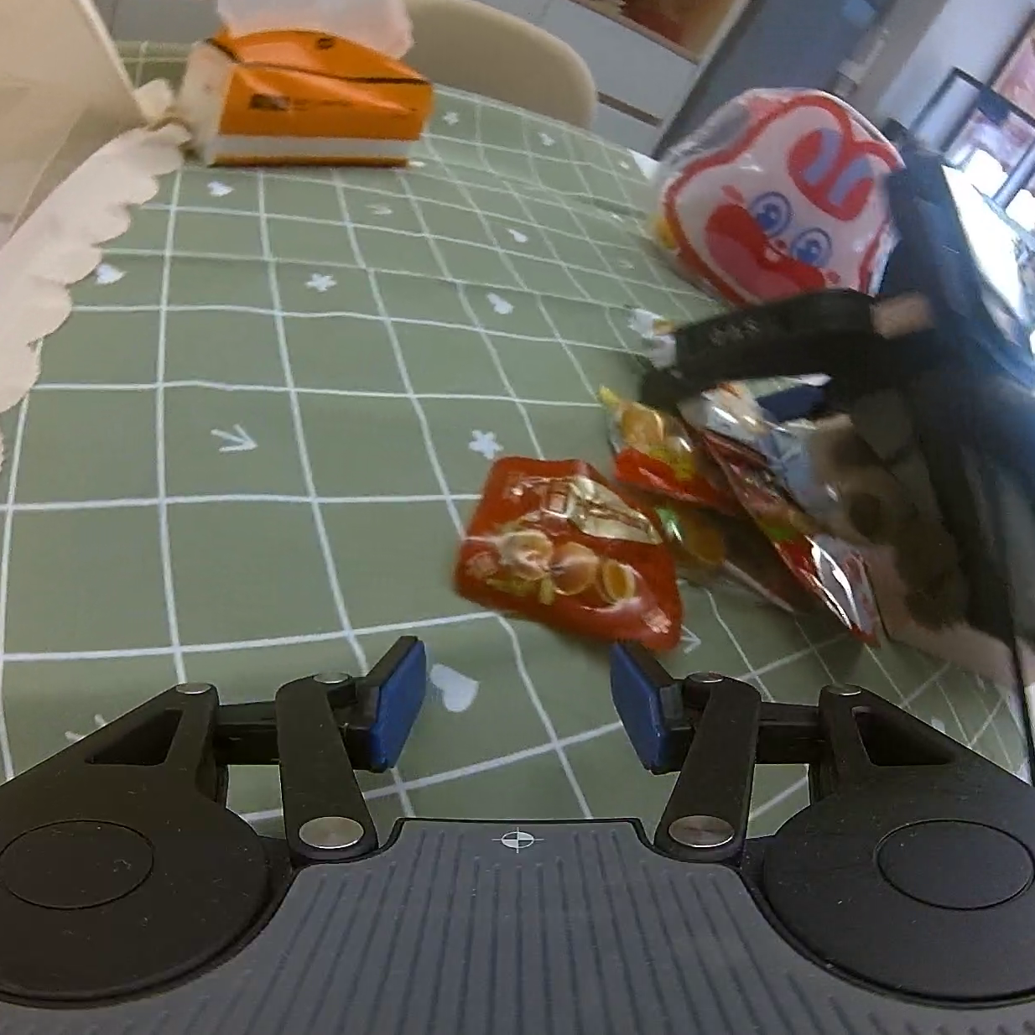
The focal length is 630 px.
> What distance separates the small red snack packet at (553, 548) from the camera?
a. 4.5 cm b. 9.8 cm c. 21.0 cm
c
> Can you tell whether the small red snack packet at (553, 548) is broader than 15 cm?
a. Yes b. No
b
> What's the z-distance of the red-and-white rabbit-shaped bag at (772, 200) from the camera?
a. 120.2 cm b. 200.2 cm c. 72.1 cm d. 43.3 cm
d
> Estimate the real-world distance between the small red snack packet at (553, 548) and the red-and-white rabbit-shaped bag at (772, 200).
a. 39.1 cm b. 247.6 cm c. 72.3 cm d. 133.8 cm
a
